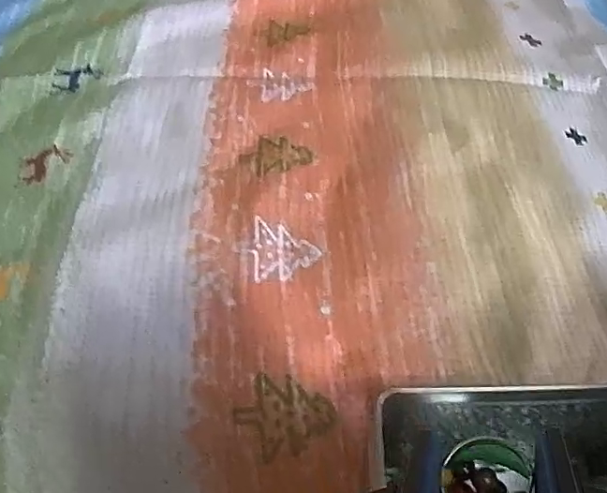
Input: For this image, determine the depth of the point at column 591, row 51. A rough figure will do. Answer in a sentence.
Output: In this image, the depth of the point at column 591, row 51 is roughly 41 cm.
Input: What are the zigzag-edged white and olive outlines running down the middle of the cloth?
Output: Printed trees.
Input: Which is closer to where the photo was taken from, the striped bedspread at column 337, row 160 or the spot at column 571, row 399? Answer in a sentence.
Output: From the camera's viewpoint, the closer of the striped bedspread at column 337, row 160 and the spot at column 571, row 399 is the spot at column 571, row 399.
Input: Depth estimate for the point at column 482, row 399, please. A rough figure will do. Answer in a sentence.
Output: The camera sees the point at column 482, row 399 at a depth of 16 cm.
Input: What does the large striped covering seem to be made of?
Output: Woven fabric.
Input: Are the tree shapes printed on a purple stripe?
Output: No, the stripe is orange.
